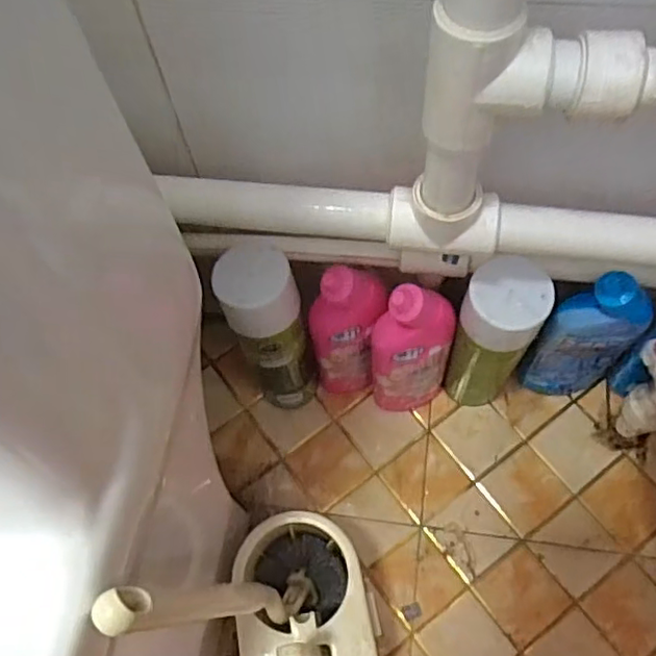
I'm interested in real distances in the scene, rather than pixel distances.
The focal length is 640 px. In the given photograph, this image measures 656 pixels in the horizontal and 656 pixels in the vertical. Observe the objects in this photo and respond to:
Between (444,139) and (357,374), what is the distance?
34.8cm

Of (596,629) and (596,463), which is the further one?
(596,463)

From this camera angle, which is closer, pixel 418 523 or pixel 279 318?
pixel 279 318

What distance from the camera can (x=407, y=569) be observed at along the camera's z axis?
2.050 ft

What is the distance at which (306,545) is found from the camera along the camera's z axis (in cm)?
56.9

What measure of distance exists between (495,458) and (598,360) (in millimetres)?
144

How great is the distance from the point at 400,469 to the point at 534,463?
0.138m

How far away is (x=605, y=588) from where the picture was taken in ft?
1.992

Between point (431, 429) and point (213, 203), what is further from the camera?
point (431, 429)

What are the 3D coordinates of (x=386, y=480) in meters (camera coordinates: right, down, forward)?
(0.061, 0.157, 0.662)

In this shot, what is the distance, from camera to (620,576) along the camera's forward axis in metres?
0.610

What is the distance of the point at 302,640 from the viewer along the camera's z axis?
496 mm

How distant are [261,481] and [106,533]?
0.398 metres

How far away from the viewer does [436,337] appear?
0.543 metres

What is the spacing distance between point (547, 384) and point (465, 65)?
44.3cm

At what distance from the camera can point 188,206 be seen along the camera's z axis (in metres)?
0.418

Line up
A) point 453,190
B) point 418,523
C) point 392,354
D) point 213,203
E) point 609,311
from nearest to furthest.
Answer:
1. point 453,190
2. point 213,203
3. point 609,311
4. point 392,354
5. point 418,523

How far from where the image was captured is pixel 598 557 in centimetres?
62.0

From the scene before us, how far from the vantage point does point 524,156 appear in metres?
0.475

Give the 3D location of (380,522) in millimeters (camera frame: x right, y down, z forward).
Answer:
(53, 195, 644)

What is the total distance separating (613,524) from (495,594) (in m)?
0.137

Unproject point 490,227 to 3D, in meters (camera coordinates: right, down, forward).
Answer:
(0.105, -0.065, 0.413)

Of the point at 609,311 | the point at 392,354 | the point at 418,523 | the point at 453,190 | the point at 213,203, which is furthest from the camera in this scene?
the point at 418,523
